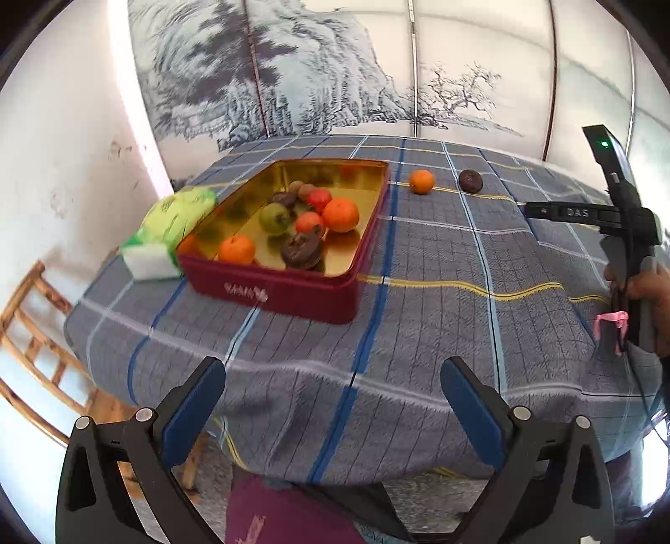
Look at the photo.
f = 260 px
Q: What would you say the width of the orange near (340, 216) is (metres)? Roughly is fine. Reply in plain English.
A: The width across the orange near (340, 216) works out to 0.04 meters.
Q: The dark brown fruit near (303, 250) or the grey plaid cloth, which one's closer? Reply in plain English.
A: Between the grey plaid cloth and the dark brown fruit near (303, 250), the one more in the foreground is the grey plaid cloth.
